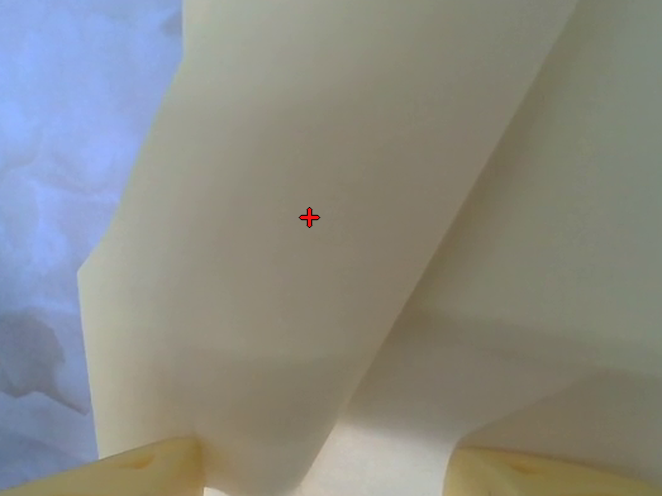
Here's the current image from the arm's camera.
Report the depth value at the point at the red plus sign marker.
8.2 centimeters.

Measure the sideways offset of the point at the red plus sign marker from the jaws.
Left by 0.4 centimeters.

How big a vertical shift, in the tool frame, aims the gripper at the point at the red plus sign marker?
Up by 4.5 centimeters.

